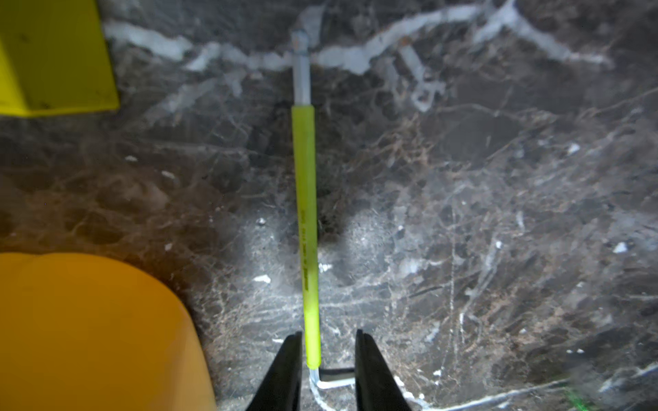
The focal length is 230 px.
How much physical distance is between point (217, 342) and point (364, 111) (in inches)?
4.95

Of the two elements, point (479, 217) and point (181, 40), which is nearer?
point (181, 40)

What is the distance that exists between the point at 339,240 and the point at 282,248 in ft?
0.080

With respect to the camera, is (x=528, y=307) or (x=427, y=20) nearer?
(x=427, y=20)

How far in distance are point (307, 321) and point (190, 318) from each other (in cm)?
5.7

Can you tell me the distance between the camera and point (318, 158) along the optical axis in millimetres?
84

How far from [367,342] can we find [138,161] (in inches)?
3.96

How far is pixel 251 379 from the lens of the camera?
0.444ft

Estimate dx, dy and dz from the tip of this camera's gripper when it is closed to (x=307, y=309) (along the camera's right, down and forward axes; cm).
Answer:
(-0.9, -0.8, 1.1)

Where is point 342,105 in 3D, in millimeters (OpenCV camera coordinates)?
(6, -33, 78)

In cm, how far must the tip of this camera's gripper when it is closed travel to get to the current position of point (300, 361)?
1.5

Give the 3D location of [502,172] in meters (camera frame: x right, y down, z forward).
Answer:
(0.071, -0.014, 0.092)

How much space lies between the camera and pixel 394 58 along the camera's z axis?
0.073m

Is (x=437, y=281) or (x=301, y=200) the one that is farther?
(x=437, y=281)

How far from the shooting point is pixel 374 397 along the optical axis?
0.062 metres

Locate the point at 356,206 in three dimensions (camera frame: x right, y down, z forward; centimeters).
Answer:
(1.2, -0.1, 9.4)

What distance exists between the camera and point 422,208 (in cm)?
9.6

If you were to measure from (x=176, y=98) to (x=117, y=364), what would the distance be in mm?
77

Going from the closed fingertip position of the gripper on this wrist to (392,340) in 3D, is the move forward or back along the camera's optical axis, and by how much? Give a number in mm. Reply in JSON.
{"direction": "forward", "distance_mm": 36}

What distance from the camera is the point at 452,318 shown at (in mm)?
127

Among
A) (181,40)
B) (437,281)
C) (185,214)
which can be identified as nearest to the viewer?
(181,40)

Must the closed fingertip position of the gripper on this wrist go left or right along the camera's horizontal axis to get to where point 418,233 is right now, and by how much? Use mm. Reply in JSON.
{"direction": "right", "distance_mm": 40}

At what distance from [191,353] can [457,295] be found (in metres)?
0.128

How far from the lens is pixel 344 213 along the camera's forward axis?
95 mm

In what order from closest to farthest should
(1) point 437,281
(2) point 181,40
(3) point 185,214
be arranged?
(2) point 181,40 → (3) point 185,214 → (1) point 437,281

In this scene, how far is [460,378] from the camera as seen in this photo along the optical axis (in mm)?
153

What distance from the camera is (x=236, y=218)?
0.301 feet
